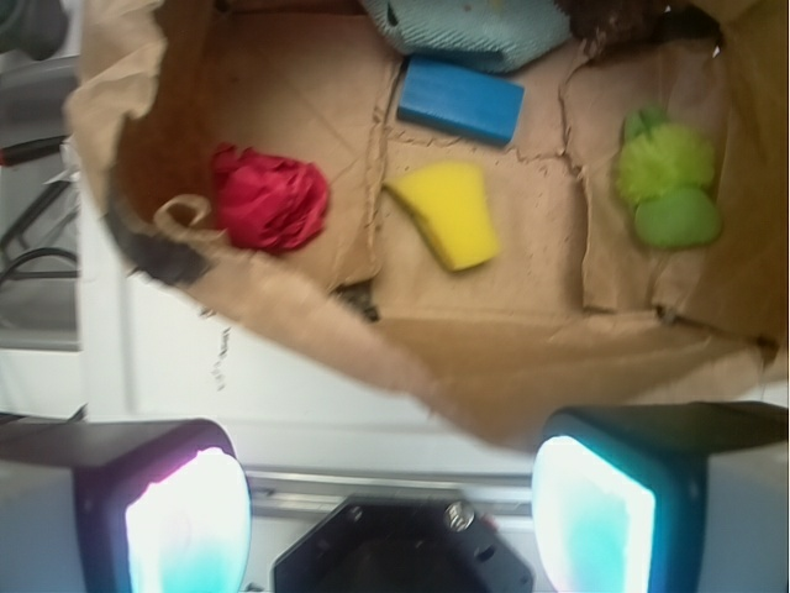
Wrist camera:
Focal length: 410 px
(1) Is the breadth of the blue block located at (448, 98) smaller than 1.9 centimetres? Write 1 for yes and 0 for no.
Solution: 0
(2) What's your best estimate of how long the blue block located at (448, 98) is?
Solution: I'd guess 6.2 centimetres.
